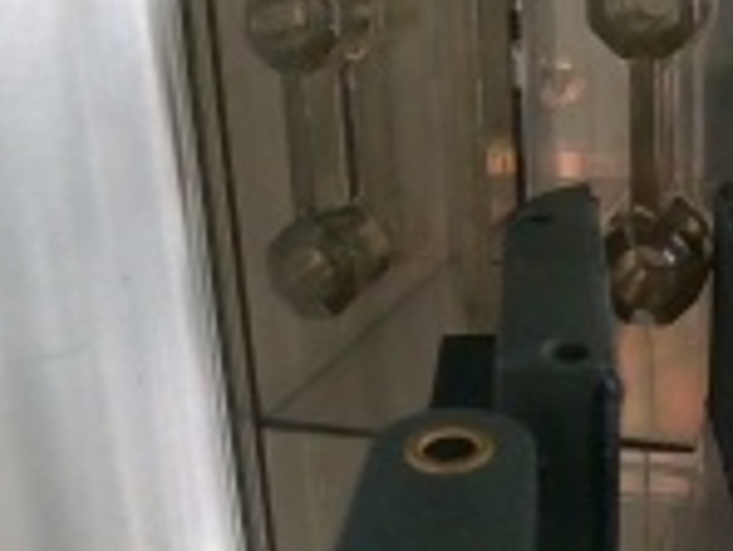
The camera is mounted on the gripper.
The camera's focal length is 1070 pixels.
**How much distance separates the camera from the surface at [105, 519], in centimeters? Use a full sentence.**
The z-distance from the camera to the surface at [105, 519] is 11.4 cm.

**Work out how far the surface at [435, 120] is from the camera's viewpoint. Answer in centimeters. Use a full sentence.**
The camera sees the surface at [435, 120] at a depth of 11.0 cm.

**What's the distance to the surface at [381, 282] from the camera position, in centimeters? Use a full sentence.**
The distance between the lens and the surface at [381, 282] is 9.8 cm.

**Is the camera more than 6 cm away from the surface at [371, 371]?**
yes

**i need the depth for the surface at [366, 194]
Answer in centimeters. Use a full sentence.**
Measured from the camera, the surface at [366, 194] is 11.2 cm away.

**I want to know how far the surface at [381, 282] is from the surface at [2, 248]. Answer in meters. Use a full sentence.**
distance from the surface at [381, 282] to the surface at [2, 248] is roughly 0.032 m

